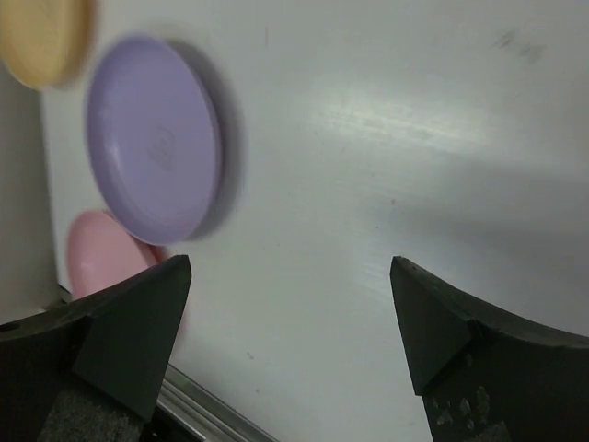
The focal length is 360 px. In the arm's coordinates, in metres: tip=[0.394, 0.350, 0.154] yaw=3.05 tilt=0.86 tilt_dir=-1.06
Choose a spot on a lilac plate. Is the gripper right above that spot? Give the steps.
Lilac plate: at (152, 131)
Going straight down, the gripper lands at: (396, 215)
Error right in the picture ≈ -0.255 m
Error up in the picture ≈ 0.064 m
Picture right, in the arm's axes = (cos(yaw), sin(yaw)) = (cos(3.05), sin(3.05)) = (-0.996, 0.091)
Picture up, in the arm's axes = (-sin(yaw), cos(yaw)) = (-0.091, -0.996)
Move = error right × picture right + error up × picture up = -0.255 × (-0.996, 0.091) + 0.064 × (-0.091, -0.996) = (0.248, -0.087) m
Goal = tip + move = (0.394, 0.350) + (0.248, -0.087) = (0.642, 0.263) m
Distance to move = √(0.248² + (-0.087)²) = 0.263 m
Lined up (within 0.02 m)? 0.263 ≥ 0.02, so no
